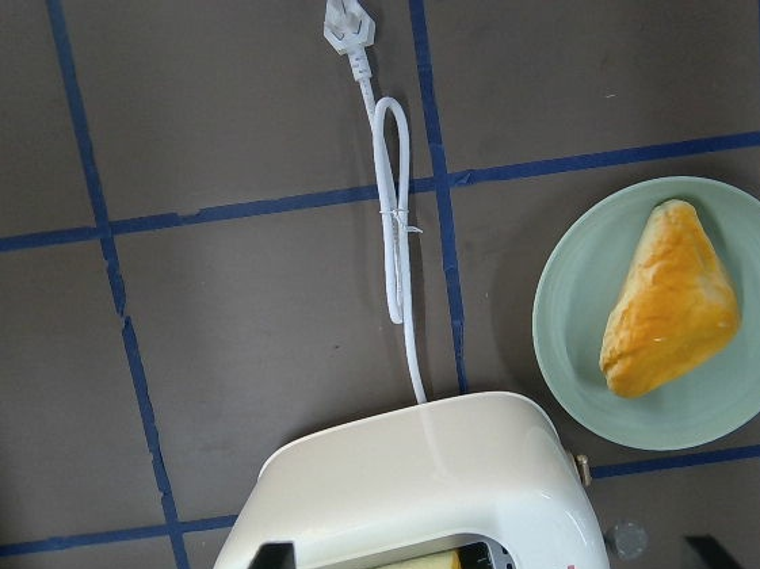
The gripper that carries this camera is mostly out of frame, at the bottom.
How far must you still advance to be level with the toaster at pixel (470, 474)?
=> 0.189 m
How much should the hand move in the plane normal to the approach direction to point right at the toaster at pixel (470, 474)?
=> right by 0.006 m / down by 0.043 m
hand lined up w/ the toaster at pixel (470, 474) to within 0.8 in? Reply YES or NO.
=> NO
